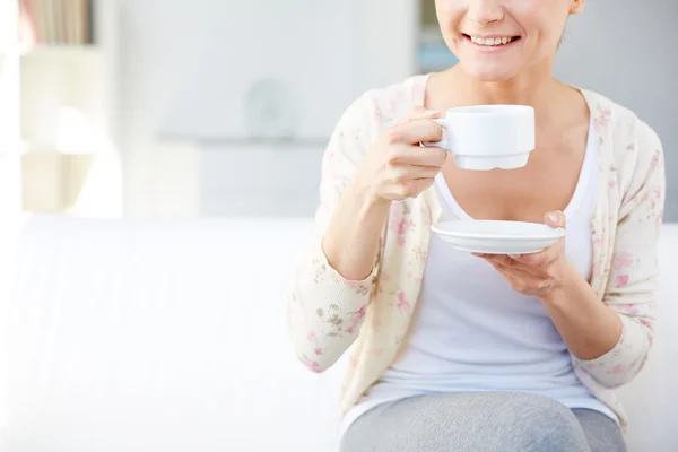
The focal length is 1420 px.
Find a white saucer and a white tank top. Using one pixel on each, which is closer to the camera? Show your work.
White saucer: at (497, 236), depth: about 149.3 cm
White tank top: at (489, 320), depth: about 176.5 cm
Comparison: 149.3 < 176.5
Closer to the camera: white saucer
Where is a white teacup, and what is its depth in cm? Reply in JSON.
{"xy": [488, 136], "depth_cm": 148.2}
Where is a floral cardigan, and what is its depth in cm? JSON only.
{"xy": [409, 237], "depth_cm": 176.8}
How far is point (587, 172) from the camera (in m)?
1.808
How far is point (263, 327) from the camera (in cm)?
204.2
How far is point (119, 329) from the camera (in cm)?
204.6
